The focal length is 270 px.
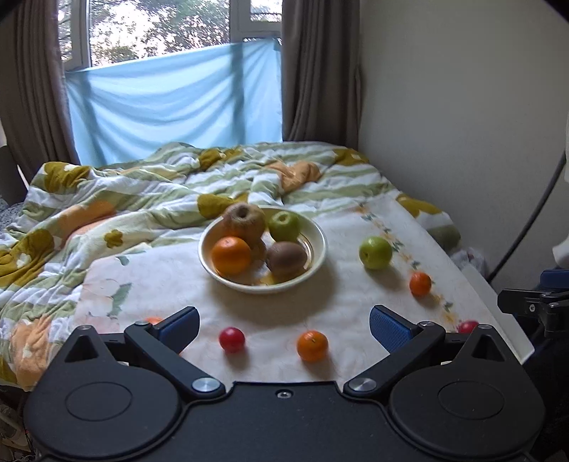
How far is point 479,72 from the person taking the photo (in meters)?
0.559

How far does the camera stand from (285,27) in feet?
3.371

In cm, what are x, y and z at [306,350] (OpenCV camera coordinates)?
(2.4, 11.5, 28.3)

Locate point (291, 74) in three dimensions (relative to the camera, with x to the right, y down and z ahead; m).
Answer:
(0.040, -0.953, 1.235)

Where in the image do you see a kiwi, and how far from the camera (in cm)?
(286, 256), 37.0 cm

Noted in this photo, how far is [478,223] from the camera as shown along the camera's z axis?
0.774m

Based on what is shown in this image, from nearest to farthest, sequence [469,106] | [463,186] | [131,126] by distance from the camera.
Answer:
[469,106]
[463,186]
[131,126]

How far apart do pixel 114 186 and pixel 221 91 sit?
2.920 feet

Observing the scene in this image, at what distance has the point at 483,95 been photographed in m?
0.587

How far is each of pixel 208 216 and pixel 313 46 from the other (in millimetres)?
1083

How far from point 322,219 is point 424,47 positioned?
0.933 metres

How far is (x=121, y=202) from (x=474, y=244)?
1323 mm

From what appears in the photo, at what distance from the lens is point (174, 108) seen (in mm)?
1294

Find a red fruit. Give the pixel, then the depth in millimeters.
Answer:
(468, 326), 295 millimeters

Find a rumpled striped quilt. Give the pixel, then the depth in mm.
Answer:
[149, 192], 902 mm

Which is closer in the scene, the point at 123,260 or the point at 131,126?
the point at 123,260

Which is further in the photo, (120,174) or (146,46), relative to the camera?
(146,46)

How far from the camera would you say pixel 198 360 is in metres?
0.290

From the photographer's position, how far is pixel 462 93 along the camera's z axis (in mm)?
671

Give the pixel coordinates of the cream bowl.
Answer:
(317, 262)

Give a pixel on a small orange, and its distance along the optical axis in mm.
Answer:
[419,283], 357 mm

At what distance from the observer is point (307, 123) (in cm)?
142.9

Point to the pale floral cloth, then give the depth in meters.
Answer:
(341, 306), 0.357 meters
